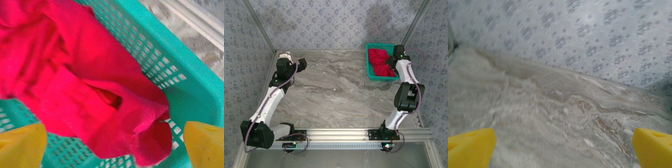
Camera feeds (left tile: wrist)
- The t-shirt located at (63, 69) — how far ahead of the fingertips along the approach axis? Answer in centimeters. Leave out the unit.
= 8.5
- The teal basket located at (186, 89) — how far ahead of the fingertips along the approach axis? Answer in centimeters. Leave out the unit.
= 5.8
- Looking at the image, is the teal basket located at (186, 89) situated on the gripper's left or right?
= right
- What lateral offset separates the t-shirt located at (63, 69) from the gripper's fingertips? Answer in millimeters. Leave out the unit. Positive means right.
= -53
